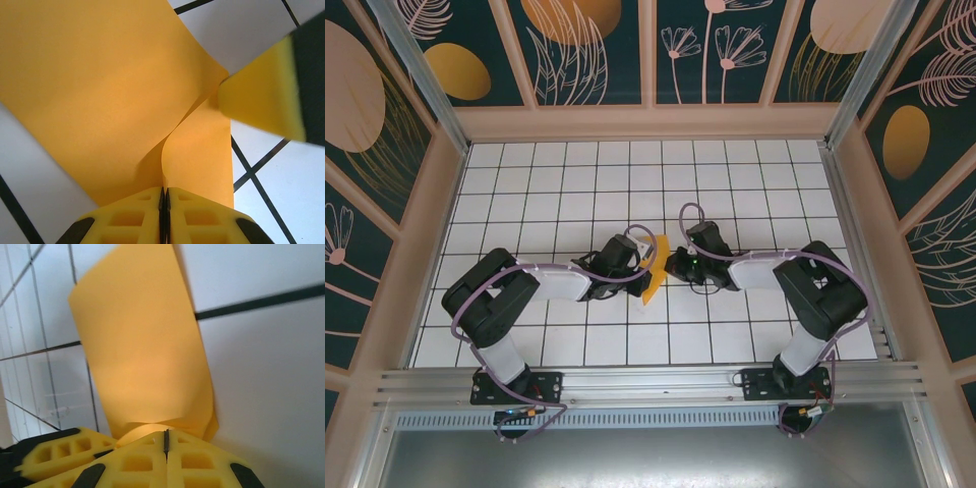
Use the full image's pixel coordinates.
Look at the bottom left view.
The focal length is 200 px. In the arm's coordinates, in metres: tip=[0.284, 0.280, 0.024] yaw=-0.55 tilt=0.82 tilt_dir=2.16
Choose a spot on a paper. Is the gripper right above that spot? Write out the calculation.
Paper: at (142, 355)
Where the gripper would land: (184, 432)
Offset right in the image ≈ -0.029 m
Offset up in the image ≈ 0.038 m
Image right, in the arm's axes = (cos(yaw), sin(yaw)) = (cos(-0.55), sin(-0.55)) = (0.853, -0.523)
Image up, in the arm's axes = (-sin(yaw), cos(yaw)) = (0.523, 0.853)
Move = offset right · image right + offset up · image up = -0.029 · (0.853, -0.523) + 0.038 · (0.523, 0.853) = (-0.005, 0.048) m
Goal = tip + move = (0.284, 0.280) + (-0.005, 0.048) = (0.279, 0.328) m
Length of the move = √((-0.005)² + 0.048²) = 0.048 m
Lined up (within 0.02 m)? 0.048 ≥ 0.02, so no
